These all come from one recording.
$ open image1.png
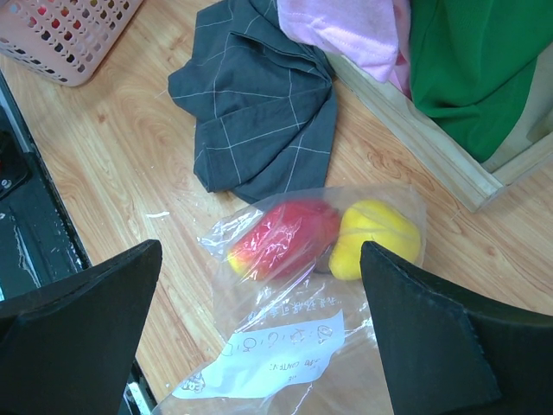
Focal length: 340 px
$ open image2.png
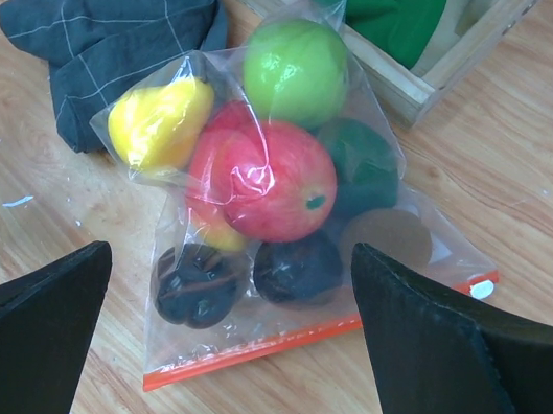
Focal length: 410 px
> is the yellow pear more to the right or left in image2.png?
Left
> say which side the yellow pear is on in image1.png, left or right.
Right
